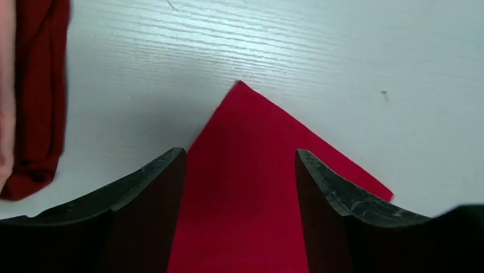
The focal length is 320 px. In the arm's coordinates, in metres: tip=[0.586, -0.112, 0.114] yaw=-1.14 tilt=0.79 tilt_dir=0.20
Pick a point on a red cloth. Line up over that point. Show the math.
Red cloth: pixel (239, 254)
Going straight down, the gripper lands at: (219, 130)
Error right in the image ≈ 0.015 m
Error up in the image ≈ -0.101 m
Image right, in the arm's axes = (cos(yaw), sin(yaw)) = (cos(-1.14), sin(-1.14)) = (0.418, -0.909)
Image up, in the arm's axes = (-sin(yaw), cos(yaw)) = (0.909, 0.418)
Move = error right × image right + error up × image up = 0.015 × (0.418, -0.909) + (-0.101) × (0.909, 0.418) = (-0.086, -0.056) m
Goal = tip + move = (0.586, -0.112) + (-0.086, -0.056) = (0.500, -0.168) m
Distance to move = √((-0.086)² + (-0.056)²) = 0.103 m
Lined up already (within 0.02 m)? 0.103 ≥ 0.02, so no
